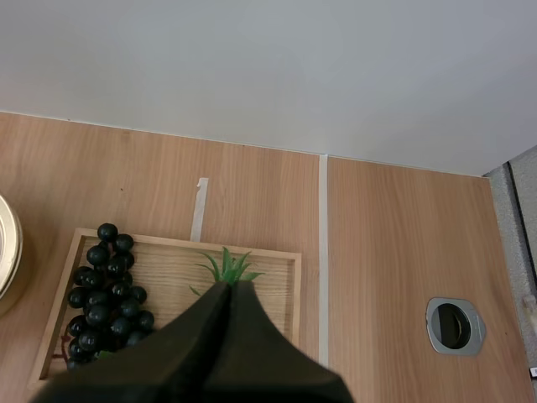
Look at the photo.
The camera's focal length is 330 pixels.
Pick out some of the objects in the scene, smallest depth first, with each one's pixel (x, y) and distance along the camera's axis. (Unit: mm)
black grape bunch: [112, 318], 314 mm
pineapple with green leaves: [232, 270], 342 mm
wooden tray: [166, 268], 380 mm

